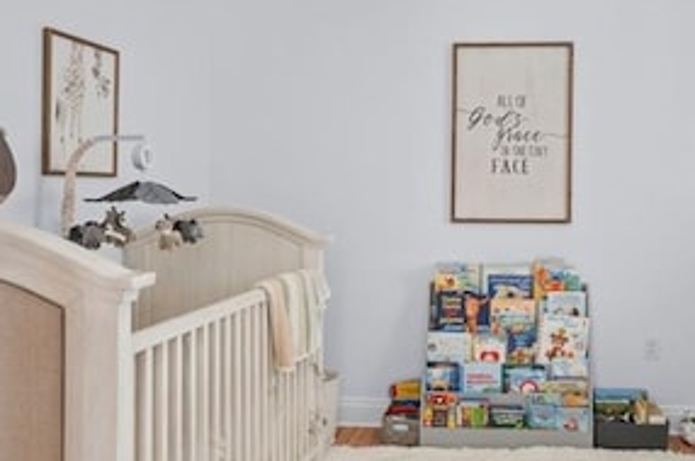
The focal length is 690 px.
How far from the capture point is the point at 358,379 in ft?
11.9

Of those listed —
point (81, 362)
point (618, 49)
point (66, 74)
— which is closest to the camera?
point (81, 362)

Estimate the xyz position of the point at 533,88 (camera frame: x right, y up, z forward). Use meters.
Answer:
(0.94, 0.71, 3.31)

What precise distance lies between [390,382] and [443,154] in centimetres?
119

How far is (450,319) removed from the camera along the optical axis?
10.8ft

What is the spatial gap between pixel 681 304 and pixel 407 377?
1419 mm

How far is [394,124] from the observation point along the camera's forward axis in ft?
11.6

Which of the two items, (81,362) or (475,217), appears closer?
(81,362)

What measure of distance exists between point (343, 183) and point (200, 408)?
179cm

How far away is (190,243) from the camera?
269cm

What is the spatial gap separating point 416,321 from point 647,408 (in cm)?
120

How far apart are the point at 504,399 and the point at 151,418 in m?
1.86

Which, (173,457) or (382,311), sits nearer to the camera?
(173,457)

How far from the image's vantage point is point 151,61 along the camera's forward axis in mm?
3293

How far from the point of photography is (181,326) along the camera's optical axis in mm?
1895

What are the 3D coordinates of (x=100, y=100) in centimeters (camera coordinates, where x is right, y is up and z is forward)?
(-92, 52, 291)

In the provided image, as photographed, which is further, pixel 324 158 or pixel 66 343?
pixel 324 158

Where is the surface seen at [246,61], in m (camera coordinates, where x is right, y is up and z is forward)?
(-0.49, 0.89, 3.72)

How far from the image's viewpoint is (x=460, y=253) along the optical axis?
3.48 metres

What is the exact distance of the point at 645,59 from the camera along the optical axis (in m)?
3.17

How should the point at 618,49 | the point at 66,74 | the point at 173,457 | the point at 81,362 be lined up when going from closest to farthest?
1. the point at 81,362
2. the point at 173,457
3. the point at 66,74
4. the point at 618,49

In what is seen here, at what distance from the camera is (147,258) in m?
2.94

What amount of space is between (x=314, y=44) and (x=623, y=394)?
2.34 m
